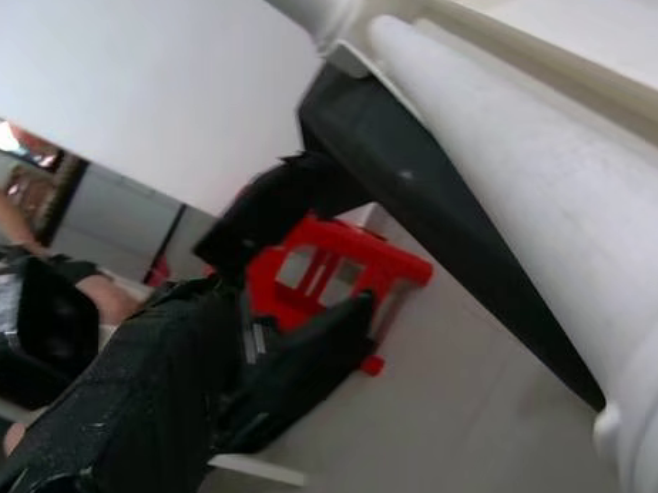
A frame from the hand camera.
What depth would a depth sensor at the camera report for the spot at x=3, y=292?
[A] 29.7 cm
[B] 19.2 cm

[B] 19.2 cm

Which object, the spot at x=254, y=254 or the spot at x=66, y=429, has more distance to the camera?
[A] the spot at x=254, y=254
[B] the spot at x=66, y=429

[A] the spot at x=254, y=254

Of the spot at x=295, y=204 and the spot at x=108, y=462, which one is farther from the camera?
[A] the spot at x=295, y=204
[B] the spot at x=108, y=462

[A] the spot at x=295, y=204

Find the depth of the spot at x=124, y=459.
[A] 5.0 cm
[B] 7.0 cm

[B] 7.0 cm

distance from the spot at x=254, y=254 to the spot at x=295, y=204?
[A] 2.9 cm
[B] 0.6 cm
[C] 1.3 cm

[A] 2.9 cm

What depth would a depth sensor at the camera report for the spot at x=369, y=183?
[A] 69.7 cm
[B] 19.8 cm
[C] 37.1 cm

[C] 37.1 cm

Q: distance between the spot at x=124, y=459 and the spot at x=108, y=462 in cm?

0.3 cm.

